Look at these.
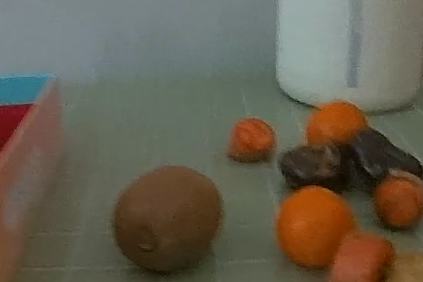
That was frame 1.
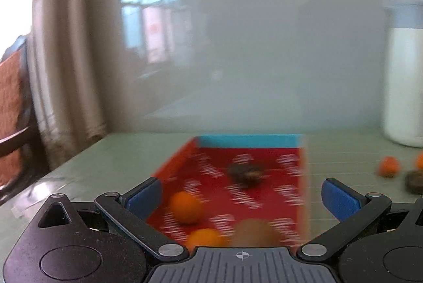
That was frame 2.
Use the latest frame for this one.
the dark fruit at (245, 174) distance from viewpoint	12.3 inches
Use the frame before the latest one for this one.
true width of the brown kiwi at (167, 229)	1.9 inches
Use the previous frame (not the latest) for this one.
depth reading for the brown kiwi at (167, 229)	10.1 inches
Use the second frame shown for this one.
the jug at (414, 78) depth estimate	13.0 inches
